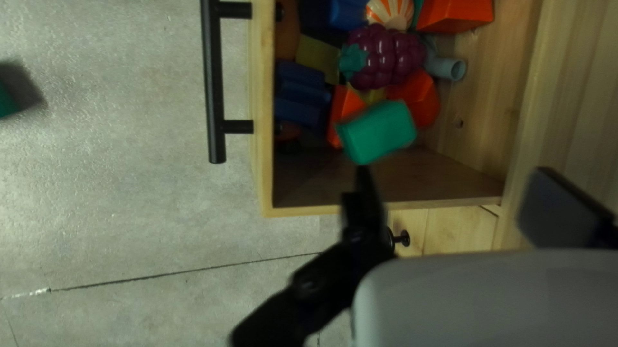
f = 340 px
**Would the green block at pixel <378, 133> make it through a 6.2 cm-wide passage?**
Yes

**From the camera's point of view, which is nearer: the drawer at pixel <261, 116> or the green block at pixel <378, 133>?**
The drawer

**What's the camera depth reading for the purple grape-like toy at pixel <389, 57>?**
25.9 cm

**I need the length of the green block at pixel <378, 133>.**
5.5 cm

